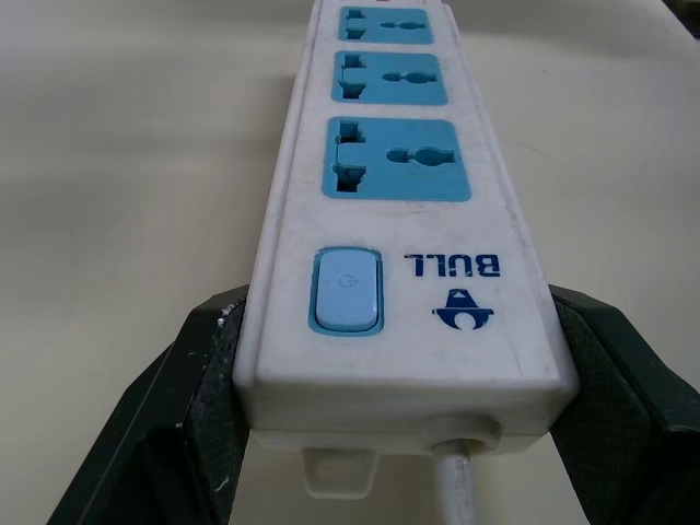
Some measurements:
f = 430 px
- How much distance separates the camera from the strip @ <399, 208>?
- 9.2 cm
- What depth would a depth sensor at the camera report for the spot at pixel <491, 397>?
- 6.8 cm
- i need the depth for the spot at pixel <601, 334>
- 6.7 cm
- The spot at pixel <454, 109> from the strip @ <399, 208>, distance?
- 4.5 cm
- Depth reading at the spot at pixel <341, 151>?
- 10.6 cm
- distance from camera to the spot at pixel <454, 114>?
- 11.8 cm
- Assess if the spot at pixel <482, 251> is at a larger distance from the camera than the spot at pixel <454, 109>. True or false?
- false
- What depth would a depth sensor at the camera report for the spot at pixel <520, 256>?
- 8.4 cm
